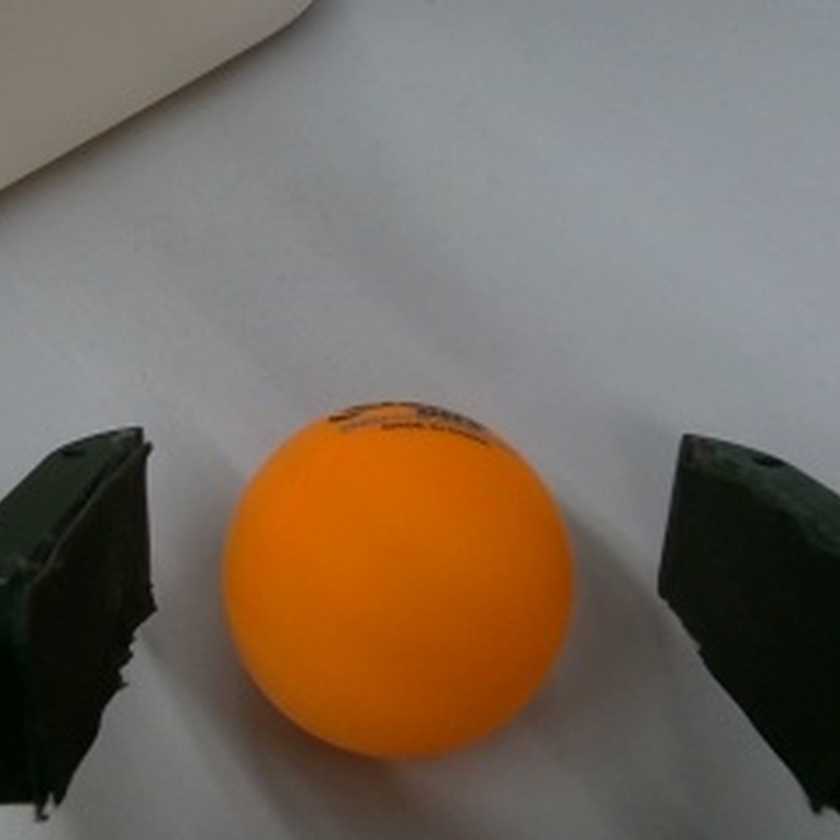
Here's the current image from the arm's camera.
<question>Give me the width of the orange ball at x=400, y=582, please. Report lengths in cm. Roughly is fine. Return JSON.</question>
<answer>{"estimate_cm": 4}</answer>
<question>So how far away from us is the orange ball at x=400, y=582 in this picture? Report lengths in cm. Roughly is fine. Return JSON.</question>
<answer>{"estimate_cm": 8}</answer>
